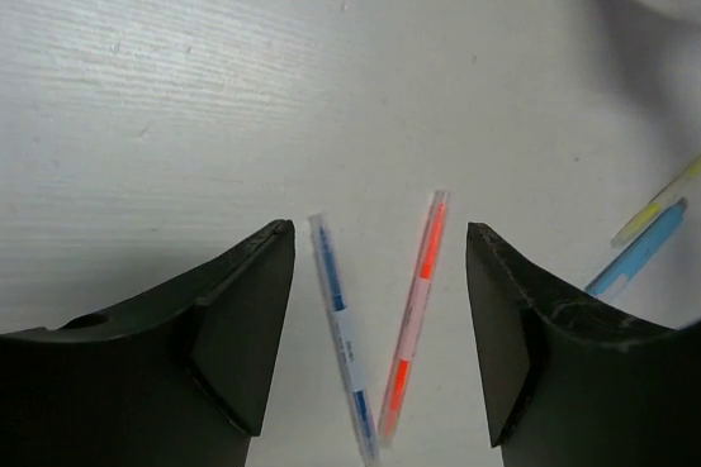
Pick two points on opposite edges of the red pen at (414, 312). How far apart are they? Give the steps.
True size: about 15.4 cm
Edges: (383, 446), (443, 191)
Size in pixels = sqrt((443 - 383)^2 + (446 - 191)^2) = 262 px
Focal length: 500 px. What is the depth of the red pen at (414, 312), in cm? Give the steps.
Distance = focal length * true size / size in pixels = 500 * 15.4 / 262 = 29.4 cm
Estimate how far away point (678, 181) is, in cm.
42.0
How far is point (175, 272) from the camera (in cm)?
23.2
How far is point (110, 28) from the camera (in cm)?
21.4
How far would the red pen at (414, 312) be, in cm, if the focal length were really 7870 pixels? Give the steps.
Distance = focal length * true size / size in pixels = 7870 * 15.4 / 262 = 462.6 cm
